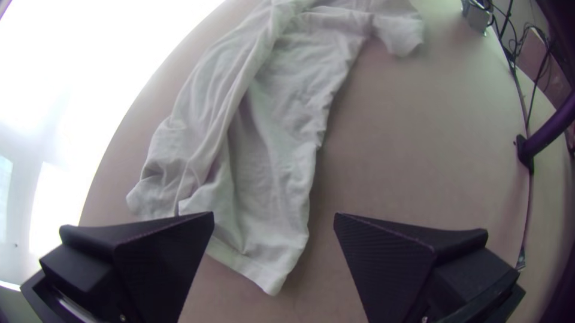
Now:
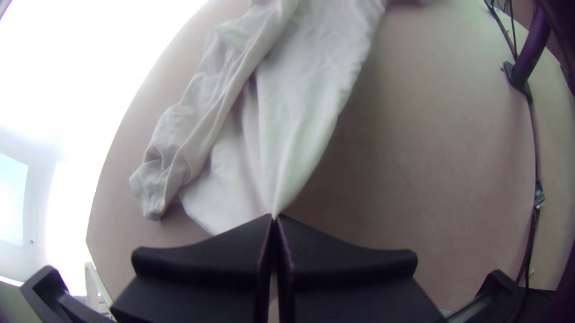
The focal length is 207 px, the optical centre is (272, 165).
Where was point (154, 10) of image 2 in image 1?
[161, 6]
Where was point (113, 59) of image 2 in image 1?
[111, 56]
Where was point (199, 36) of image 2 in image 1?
[211, 49]
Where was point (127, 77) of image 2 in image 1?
[124, 78]
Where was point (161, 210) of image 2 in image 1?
hidden
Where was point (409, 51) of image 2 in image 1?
[441, 122]
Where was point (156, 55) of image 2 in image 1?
[158, 58]
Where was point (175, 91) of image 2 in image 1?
[183, 114]
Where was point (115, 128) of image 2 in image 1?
[108, 136]
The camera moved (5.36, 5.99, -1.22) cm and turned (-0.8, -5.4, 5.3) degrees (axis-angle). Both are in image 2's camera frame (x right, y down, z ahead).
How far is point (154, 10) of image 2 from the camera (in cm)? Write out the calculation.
Same point in image 1: (161, 6)
Lens distortion: too large to triangulate
Depth ≈ 45.1 cm
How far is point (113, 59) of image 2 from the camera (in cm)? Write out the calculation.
Same point in image 1: (111, 56)
Lens distortion: too large to triangulate
Depth ≈ 42.2 cm
